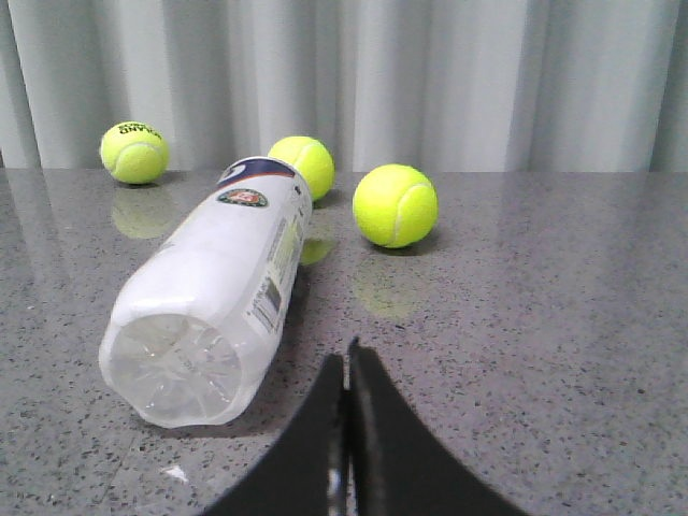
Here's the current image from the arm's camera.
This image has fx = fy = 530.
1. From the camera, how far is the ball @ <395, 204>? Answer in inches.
15.4
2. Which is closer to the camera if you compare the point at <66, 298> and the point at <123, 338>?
point at <123, 338>
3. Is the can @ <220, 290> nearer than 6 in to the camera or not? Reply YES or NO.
NO
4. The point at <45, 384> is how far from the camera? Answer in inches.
10.5
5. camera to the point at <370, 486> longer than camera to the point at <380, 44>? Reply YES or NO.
NO
